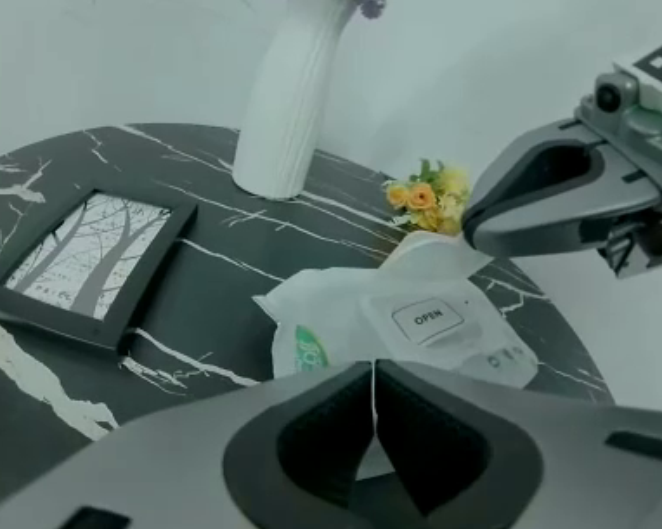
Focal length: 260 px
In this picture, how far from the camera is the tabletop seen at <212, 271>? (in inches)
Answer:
7.8 inches
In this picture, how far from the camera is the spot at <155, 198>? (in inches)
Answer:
8.8 inches
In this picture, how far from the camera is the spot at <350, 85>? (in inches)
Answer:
20.8 inches
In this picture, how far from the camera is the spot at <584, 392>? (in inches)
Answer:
7.8 inches
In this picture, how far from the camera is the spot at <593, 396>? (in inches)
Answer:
7.7 inches
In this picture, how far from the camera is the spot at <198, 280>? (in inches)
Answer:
7.4 inches
